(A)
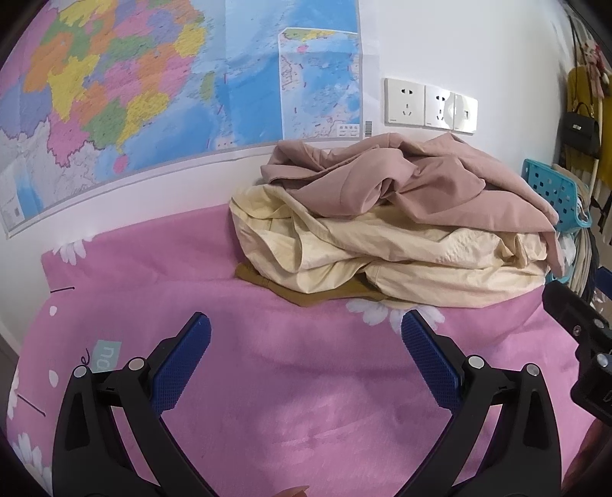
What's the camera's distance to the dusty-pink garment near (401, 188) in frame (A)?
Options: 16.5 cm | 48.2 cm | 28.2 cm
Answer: 16.5 cm
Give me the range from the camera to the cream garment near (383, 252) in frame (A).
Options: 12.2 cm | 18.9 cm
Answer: 18.9 cm
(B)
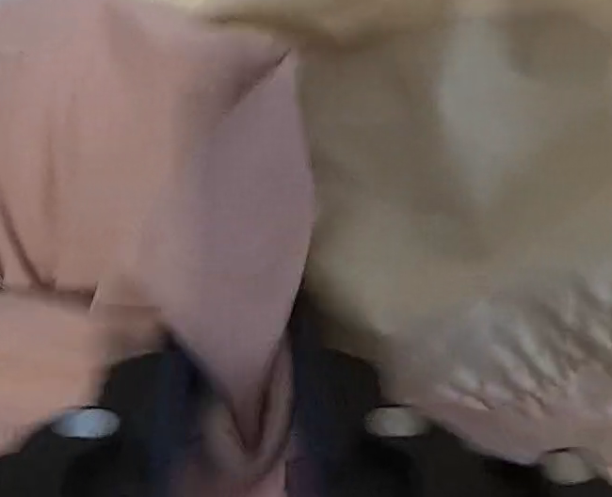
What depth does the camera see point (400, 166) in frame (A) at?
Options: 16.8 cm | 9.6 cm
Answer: 16.8 cm
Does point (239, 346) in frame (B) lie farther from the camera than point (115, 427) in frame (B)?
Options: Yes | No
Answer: Yes
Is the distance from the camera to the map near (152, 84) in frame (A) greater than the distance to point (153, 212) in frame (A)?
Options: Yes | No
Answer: No
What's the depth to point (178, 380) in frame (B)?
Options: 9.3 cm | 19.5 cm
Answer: 9.3 cm
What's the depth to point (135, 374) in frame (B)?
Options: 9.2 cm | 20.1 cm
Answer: 9.2 cm
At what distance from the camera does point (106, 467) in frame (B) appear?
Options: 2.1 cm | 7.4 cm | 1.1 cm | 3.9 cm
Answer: 7.4 cm
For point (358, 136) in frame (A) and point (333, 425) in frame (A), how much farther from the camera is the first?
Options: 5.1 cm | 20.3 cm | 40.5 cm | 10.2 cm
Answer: 20.3 cm
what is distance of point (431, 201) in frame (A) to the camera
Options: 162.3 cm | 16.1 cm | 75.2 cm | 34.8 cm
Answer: 16.1 cm
